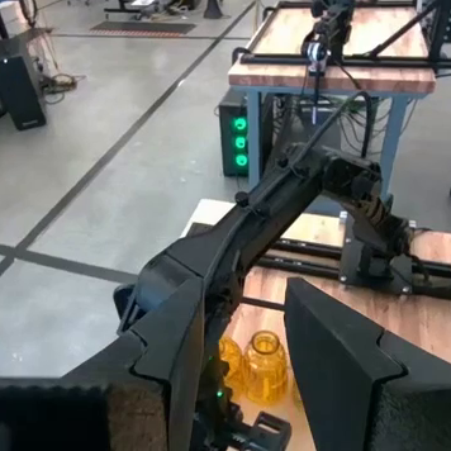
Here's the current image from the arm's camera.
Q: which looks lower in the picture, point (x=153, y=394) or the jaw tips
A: point (x=153, y=394)
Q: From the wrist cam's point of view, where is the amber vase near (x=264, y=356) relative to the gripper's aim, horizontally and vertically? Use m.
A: right: 0.054m; down: 0.272m
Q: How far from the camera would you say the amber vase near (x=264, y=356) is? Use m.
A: roughly 0.511m
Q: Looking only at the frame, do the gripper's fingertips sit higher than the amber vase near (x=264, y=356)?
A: yes
